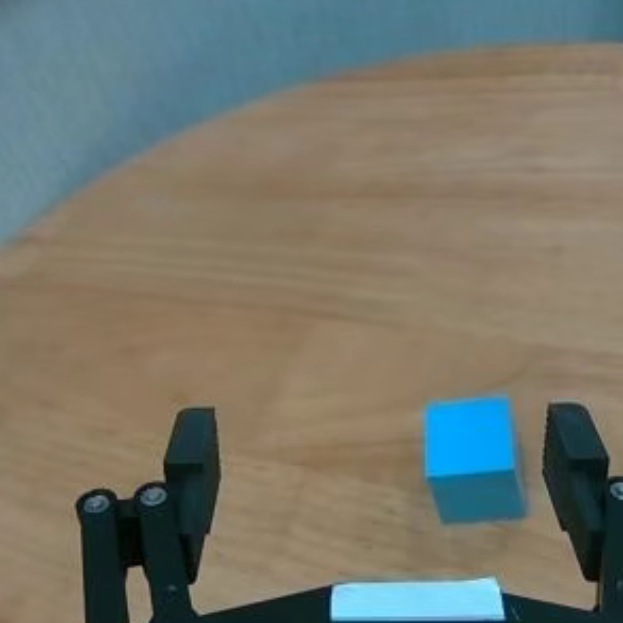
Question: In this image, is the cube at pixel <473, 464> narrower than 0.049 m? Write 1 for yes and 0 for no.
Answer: 1

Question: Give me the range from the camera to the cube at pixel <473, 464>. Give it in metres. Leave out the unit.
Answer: 0.28

